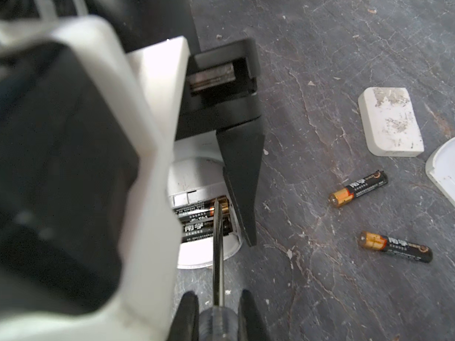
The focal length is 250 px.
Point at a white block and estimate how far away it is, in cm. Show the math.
Location: (393, 135)
Opposite edges: (383, 87), (397, 156)
Size in the image = sqrt((397 - 383)^2 + (156 - 87)^2) = 70 px
True size: about 5.6 cm
Depth = focal length * true size / size in the image = 250 * 5.6 / 70 = 20.0 cm
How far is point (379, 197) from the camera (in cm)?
18.3
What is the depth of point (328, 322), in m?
0.155
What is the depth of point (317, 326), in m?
0.154
